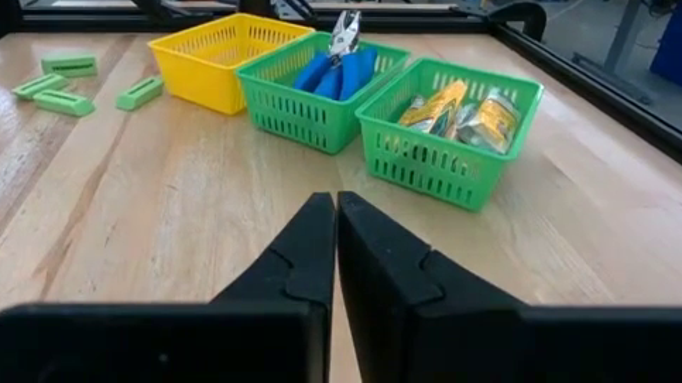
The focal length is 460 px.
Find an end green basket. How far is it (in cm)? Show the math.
Position in the image: (438, 166)
Edge pixels: (370, 99), (518, 151)
Apparent span = sqrt((518 - 370)**2 + (151 - 99)**2) = 157 px
True span ~ 11.5 cm
Distance = focal length * true span / apparent span = 460 * 11.5 / 157 = 33.7 cm
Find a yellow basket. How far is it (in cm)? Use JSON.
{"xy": [204, 81], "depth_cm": 44.2}
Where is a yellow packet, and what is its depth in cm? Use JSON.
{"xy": [429, 116], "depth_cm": 34.6}
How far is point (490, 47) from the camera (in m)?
0.665
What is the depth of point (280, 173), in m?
0.369
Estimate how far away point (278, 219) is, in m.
0.318
